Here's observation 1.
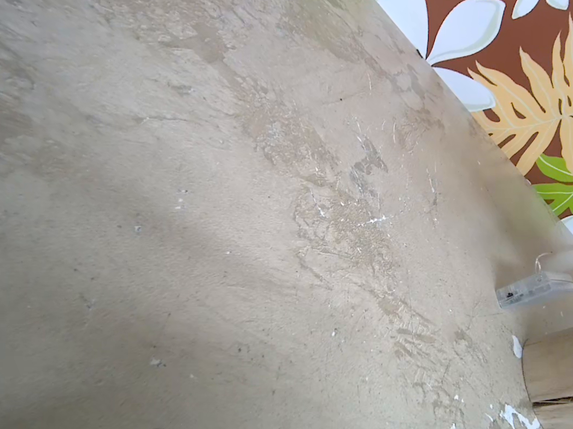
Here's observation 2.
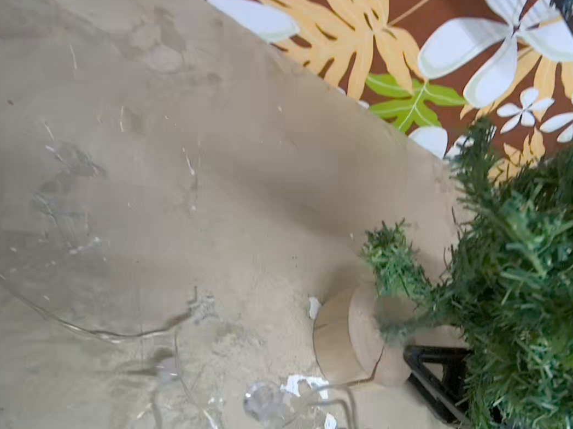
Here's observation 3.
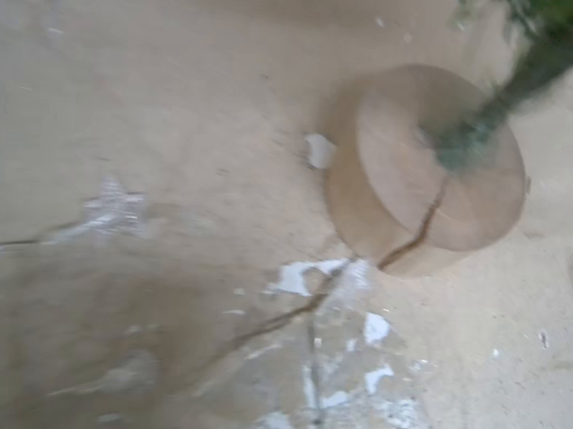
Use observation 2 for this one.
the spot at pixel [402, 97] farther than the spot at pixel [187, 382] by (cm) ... 32.4
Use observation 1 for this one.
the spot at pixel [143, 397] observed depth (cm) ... 14.2
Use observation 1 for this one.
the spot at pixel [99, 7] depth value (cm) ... 21.1
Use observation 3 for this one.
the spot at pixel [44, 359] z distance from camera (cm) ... 16.0
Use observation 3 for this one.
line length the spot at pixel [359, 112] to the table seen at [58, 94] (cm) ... 14.3
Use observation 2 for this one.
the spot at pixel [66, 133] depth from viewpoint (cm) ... 30.2
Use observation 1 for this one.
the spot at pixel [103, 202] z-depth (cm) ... 16.7
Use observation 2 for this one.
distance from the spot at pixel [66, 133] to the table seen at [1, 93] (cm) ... 3.9
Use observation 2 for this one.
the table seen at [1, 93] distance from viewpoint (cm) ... 29.0
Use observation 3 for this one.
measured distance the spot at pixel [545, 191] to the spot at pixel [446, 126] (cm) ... 12.8
